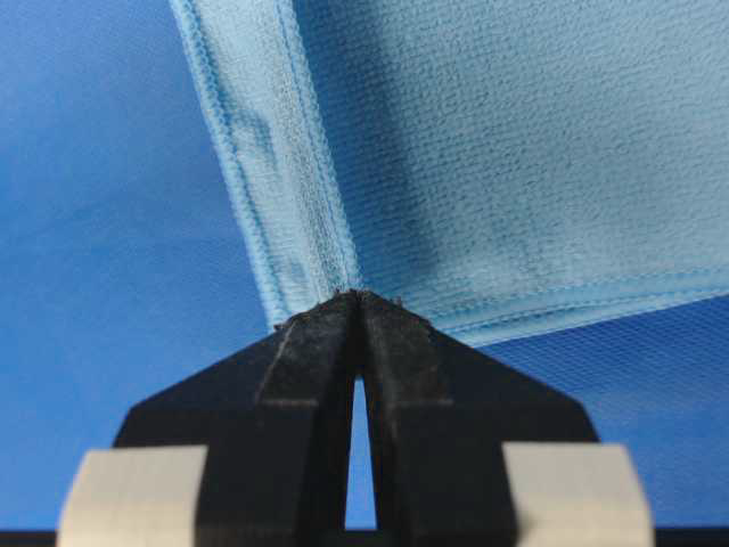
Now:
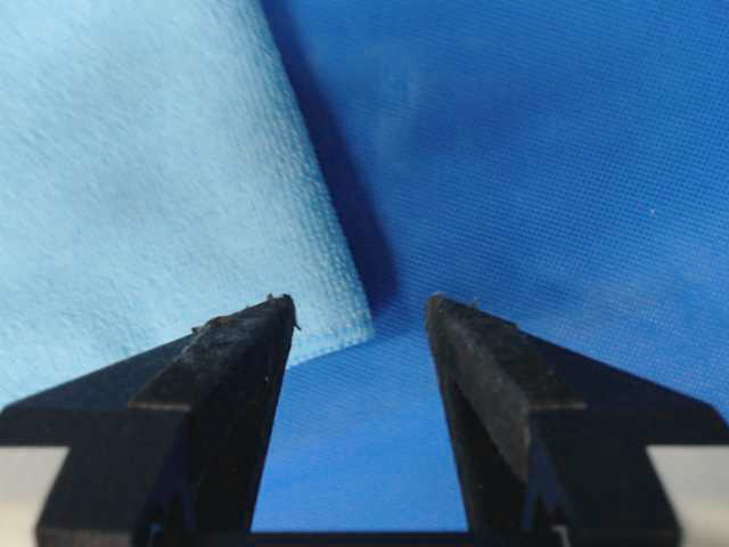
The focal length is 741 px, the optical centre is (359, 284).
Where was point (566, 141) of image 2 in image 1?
out of view
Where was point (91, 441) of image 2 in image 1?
on the gripper
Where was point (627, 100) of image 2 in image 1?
out of view
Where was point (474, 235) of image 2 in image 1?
out of view
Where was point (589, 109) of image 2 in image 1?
out of view
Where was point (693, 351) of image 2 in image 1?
out of view
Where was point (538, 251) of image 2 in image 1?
out of view
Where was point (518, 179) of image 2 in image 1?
out of view
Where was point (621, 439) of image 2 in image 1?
on the gripper
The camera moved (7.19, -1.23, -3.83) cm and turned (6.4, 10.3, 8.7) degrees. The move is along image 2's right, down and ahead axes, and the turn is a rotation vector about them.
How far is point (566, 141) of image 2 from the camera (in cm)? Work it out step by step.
Same point in image 1: out of view, so can't triangulate
Depth by eye ≈ 19.5 cm
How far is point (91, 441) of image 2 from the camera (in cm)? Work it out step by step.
Same point in image 1: it moves with the camera, so can't triangulate
Depth by eye ≈ 8.2 cm
